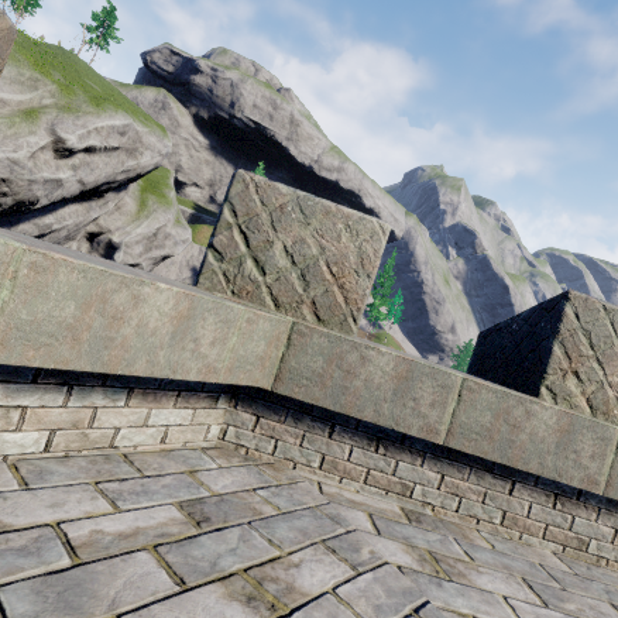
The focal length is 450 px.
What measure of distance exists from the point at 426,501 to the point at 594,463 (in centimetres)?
133

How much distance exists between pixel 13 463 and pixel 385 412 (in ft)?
7.59

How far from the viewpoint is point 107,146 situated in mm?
34679

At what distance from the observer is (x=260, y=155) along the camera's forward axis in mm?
76165

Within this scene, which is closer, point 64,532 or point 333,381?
point 64,532

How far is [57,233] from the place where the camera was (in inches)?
1465

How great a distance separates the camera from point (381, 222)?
3.70m

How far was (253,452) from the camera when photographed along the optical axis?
342 centimetres

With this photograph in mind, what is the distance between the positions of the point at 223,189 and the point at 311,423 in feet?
255

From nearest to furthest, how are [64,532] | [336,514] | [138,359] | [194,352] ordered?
[64,532] → [138,359] → [194,352] → [336,514]

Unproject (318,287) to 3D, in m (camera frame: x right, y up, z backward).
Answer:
(0.07, 0.19, -3.63)

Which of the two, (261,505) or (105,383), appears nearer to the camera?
(105,383)

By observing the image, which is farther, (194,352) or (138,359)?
(194,352)

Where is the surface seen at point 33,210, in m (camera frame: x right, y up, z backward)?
(-21.19, 7.61, -33.52)

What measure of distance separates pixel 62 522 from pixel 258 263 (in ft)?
7.06

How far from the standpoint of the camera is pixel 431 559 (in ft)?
9.29

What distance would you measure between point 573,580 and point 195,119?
260ft

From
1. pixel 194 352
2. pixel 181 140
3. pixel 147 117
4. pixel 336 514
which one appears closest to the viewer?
pixel 194 352

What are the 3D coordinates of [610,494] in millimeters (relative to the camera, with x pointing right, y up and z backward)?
(2311, -1408, -3669)

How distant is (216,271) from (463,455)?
238 centimetres

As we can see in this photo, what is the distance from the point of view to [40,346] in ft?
6.44

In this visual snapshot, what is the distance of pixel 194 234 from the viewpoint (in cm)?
6167

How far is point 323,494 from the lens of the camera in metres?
3.21
